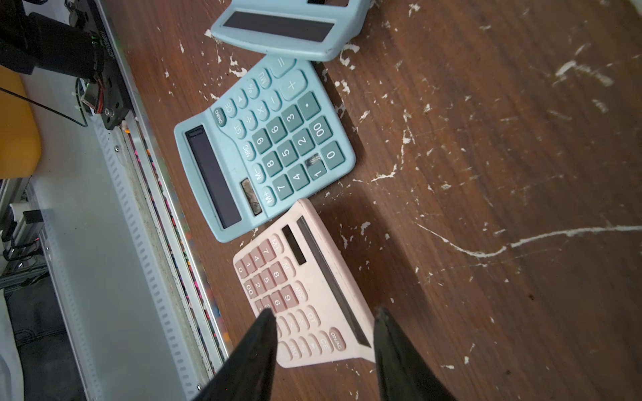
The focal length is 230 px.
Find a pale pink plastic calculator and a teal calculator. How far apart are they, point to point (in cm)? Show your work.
Pale pink plastic calculator: pixel (295, 276), depth: about 19.3 cm
Teal calculator: pixel (266, 148), depth: about 19.6 cm
Offset across the image: about 10.6 cm
Depth offset = 19.6 - 19.3 = 0.3 cm
Total distance = sqrt(offset across the image^2 + depth offset^2) = sqrt(10.6^2 + 0.3^2) = 10.6 cm
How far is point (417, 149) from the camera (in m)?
0.16
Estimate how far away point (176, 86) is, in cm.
27.8
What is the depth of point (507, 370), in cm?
15.3
